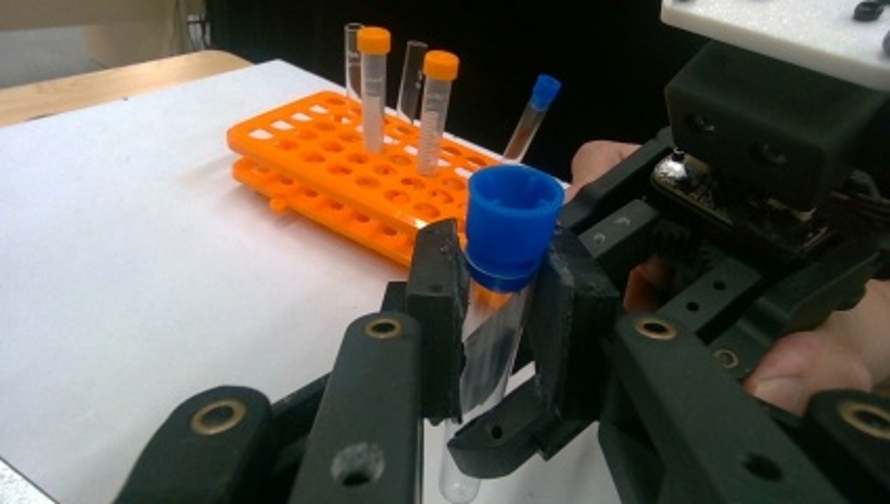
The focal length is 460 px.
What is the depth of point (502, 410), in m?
0.111
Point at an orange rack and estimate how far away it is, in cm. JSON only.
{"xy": [359, 190], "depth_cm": 29.5}
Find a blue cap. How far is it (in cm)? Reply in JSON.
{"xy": [517, 194], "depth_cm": 9.3}
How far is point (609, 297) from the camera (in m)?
0.075
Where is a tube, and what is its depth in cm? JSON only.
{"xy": [439, 61], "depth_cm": 27.4}
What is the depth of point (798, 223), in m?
0.124
